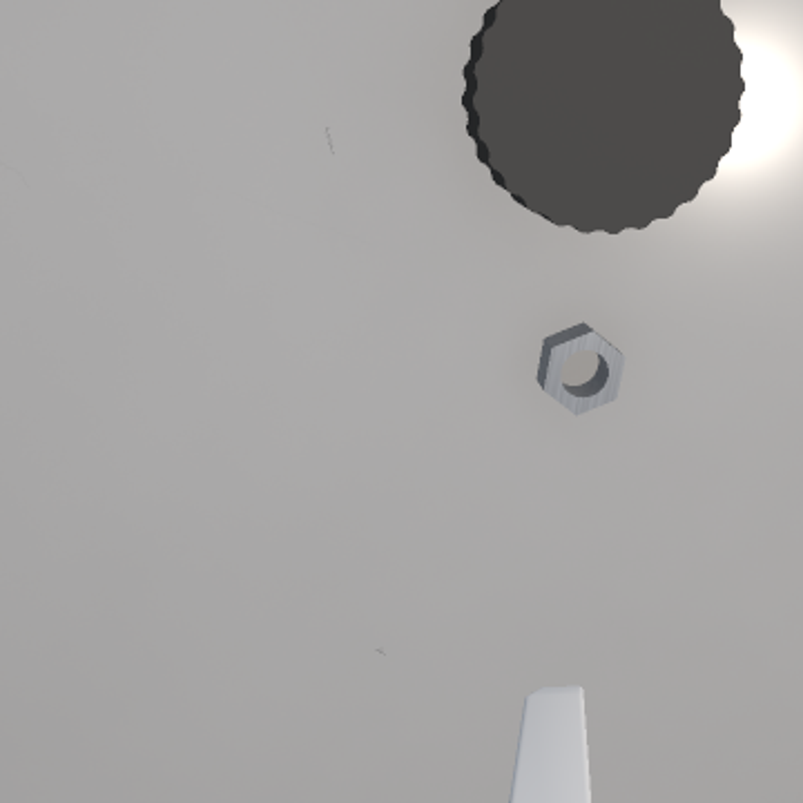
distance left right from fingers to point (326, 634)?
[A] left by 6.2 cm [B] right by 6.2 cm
[A]
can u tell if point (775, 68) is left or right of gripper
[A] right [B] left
[A]
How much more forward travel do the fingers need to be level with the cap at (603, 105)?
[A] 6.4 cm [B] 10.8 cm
[B]
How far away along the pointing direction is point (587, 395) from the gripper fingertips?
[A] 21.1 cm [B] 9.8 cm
[B]
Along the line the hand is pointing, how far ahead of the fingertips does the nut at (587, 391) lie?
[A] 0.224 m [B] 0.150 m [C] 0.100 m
[C]
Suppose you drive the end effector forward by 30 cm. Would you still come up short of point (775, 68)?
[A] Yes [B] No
[B]
